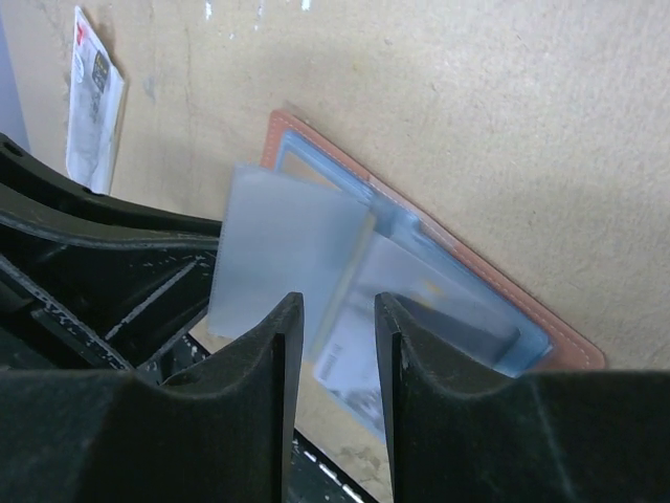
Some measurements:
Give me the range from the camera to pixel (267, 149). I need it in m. About 0.203 meters
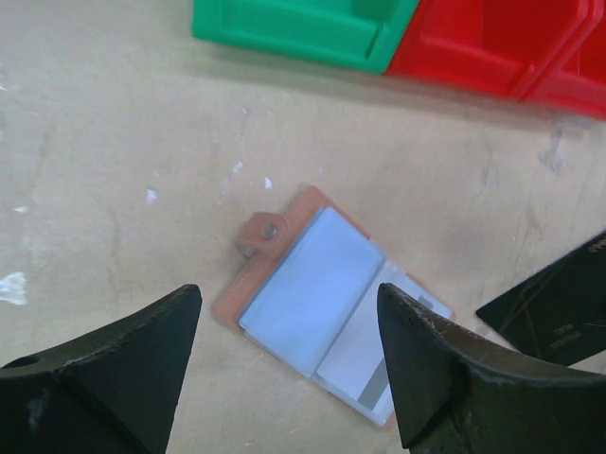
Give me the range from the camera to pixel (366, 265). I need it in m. About 0.250 meters
